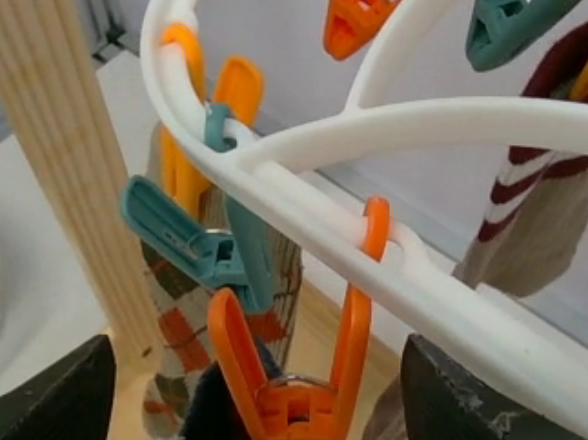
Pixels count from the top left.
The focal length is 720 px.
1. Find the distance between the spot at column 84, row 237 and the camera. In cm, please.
42.3 centimeters
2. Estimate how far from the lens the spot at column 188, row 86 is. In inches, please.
5.9 inches
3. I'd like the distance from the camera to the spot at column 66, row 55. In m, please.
0.329 meters
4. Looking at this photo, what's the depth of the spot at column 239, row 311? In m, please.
0.143 meters
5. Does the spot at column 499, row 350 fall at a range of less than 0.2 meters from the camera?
yes
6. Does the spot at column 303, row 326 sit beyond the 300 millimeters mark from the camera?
yes
